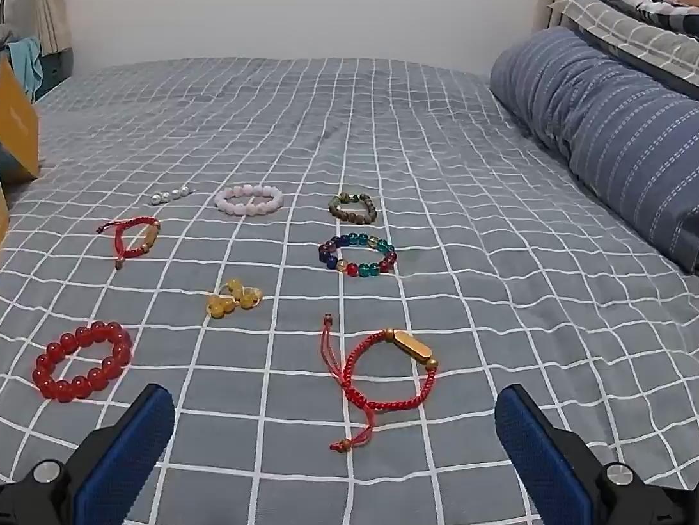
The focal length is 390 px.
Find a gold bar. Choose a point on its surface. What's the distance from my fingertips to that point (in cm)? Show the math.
Where the fingertips would meet: pixel (343, 388), depth ≈ 12.9 cm
Gold bar: pixel (404, 338), depth ≈ 27.1 cm
Ahead = object depth - fingertip depth = 27.1 - 12.9 = 14.2 cm
Right of the fingertips ≈ 4.4 cm
Down from the fingertips ≈ 0.4 cm
Straight-line distance = √(ahead² + right² + down²) = √(14.2² + 4.4² + 0.4²) = 14.9 cm
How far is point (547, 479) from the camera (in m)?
0.075
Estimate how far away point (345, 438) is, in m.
0.206
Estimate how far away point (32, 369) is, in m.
0.216
